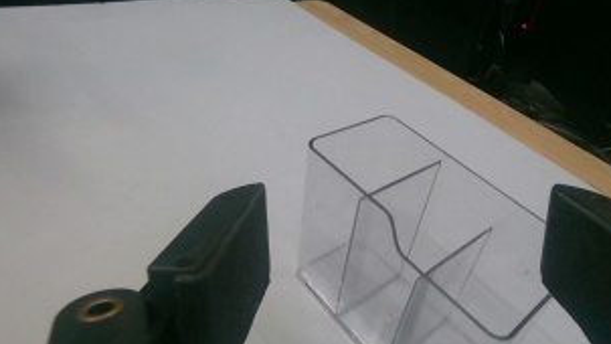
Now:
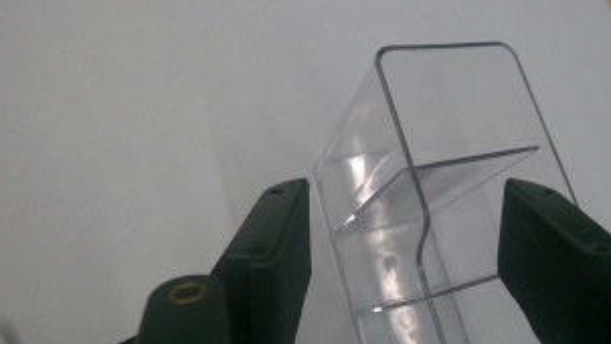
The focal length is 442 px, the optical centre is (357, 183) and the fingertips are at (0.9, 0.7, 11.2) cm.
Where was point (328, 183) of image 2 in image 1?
[316, 280]
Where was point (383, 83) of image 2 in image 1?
[322, 158]
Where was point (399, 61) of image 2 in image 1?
[327, 144]
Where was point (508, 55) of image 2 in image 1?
[396, 122]
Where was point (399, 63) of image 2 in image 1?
[328, 145]
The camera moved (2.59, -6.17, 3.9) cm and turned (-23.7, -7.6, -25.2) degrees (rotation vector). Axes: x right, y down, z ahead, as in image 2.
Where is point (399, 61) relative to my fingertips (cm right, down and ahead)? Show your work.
In image 1: (327, 144)
Lens distortion: small
Without the rotation = (327, 144) rotated by (23.7, 7.6, 25.2) degrees = (451, -51)
Disparity in y = -51 - 61 = -112 px
Pixels from centre = -51 - 183 = -234 px
Depth = (focal length * move down - pixels from centre * move ahead) / disparity = (442 * (-6.17) - (-234) * 3.9) / (-112) = (-2727.14 - (-912.6)) / (-112) = -1814.54 / (-112) = 16.2 cm
Right of the camera = (x - centre x) * depth / focal length = (399 - 357) * 16.2 / 442 = 1.5 cm
Down from the camera = (y - centre y) * depth / focal length = (61 - 183) * 16.2 / 442 = -4.5 cm
Offset = (right, down, depth) - fingertips = (1.5, -4.5, 16.2) - (0.9, 0.7, 11.2) = (0.6, -5.2, 5.0) cm
Would closing now pinch that exact spot? no
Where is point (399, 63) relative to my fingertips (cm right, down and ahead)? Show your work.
In image 1: (328, 145)
Lens distortion: small
Without the rotation = (328, 145) rotated by (23.7, 7.6, 25.2) degrees = (451, -49)
Disparity in y = -49 - 63 = -112 px
Pixels from centre = -49 - 183 = -232 px
Depth = (focal length * move down - pixels from centre * move ahead) / disparity = (442 * (-6.17) - (-232) * 3.9) / (-112) = (-2727.14 - (-904.8)) / (-112) = -1822.34 / (-112) = 16.3 cm
Right of the camera = (x - centre x) * depth / focal length = (399 - 357) * 16.3 / 442 = 1.5 cm
Down from the camera = (y - centre y) * depth / focal length = (63 - 183) * 16.3 / 442 = -4.4 cm
Offset = (right, down, depth) - fingertips = (1.5, -4.4, 16.3) - (0.9, 0.7, 11.2) = (0.6, -5.1, 5.1) cm
Would closing now pinch that exact spot? no
